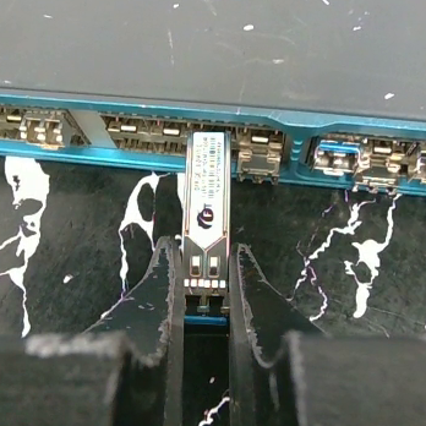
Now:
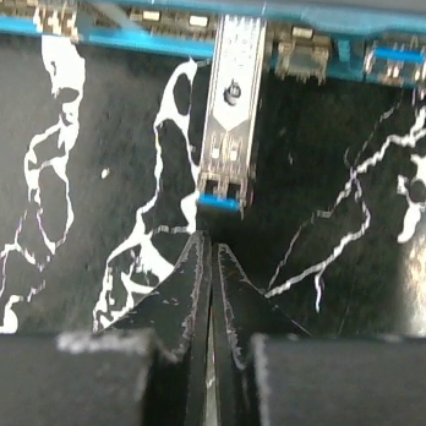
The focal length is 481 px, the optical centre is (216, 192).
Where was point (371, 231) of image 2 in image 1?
[329, 311]
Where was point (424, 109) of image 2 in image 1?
[356, 204]
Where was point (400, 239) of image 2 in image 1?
[356, 315]
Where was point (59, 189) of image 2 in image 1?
[15, 298]
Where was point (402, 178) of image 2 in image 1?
[347, 262]
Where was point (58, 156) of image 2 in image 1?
[15, 266]
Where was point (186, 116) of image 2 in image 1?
[150, 221]
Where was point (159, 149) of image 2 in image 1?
[124, 252]
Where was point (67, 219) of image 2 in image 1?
[23, 331]
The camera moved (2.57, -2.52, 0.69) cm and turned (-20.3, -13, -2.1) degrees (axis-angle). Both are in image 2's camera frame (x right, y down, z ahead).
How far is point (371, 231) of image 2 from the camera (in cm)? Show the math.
Same point in image 1: (329, 311)
Lens distortion: small
Corrected for the turn = (329, 311) rotated by (20.3, 13, 2.1) degrees = (447, 146)
Shift in y = 146 - 231 = -85 px
Pixels from centre = 146 - 192 = -46 px
Depth = (focal length * move down - pixels from centre * move ahead) / shift = (481 * (-2.52) - (-46) * 0.69) / (-85) = (-1212.12 - (-31.74)) / (-85) = -1180.38 / (-85) = 13.9 cm
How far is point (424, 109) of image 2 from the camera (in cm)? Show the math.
Same point in image 1: (356, 204)
Lens distortion: small
Corrected for the turn = (356, 204) rotated by (20.3, 13, 2.1) degrees = (502, 27)
Shift in y = 27 - 109 = -82 px
Pixels from centre = 27 - 192 = -165 px
Depth = (focal length * move down - pixels from centre * move ahead) / shift = (481 * (-2.52) - (-165) * 0.69) / (-82) = (-1212.12 - (-113.85)) / (-82) = -1098.27 / (-82) = 13.4 cm
